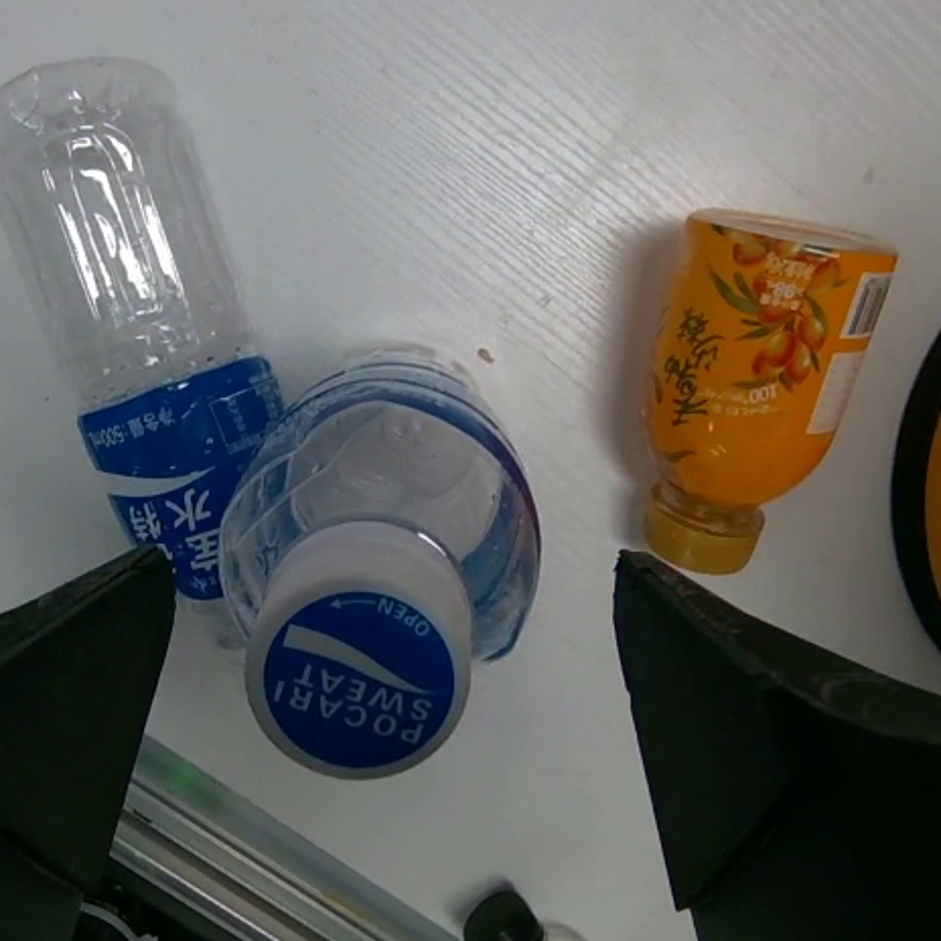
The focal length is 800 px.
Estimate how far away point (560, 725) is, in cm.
32.6
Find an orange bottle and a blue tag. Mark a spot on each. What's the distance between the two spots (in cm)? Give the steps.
Orange bottle: at (773, 307), depth ≈ 22.5 cm
Blue tag: at (359, 672), depth ≈ 10.1 cm
Gap across the image ≈ 13.1 cm
Depth gap = 22.5 − 10.1 = 12.4 cm
Straight-line distance = √(gap across the image² + depth gap²) = √(13.1² + 12.4²) = 18.0 cm
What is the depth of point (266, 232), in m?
0.286
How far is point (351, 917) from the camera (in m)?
0.343
